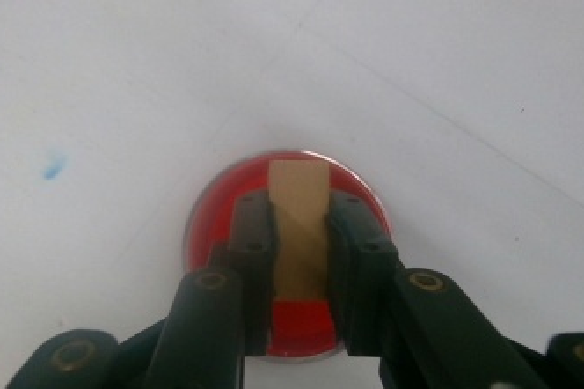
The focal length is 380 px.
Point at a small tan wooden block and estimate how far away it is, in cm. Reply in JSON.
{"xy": [298, 176], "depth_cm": 10.2}
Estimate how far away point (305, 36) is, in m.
0.176
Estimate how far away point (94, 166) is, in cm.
16.1
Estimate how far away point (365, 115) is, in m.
0.170
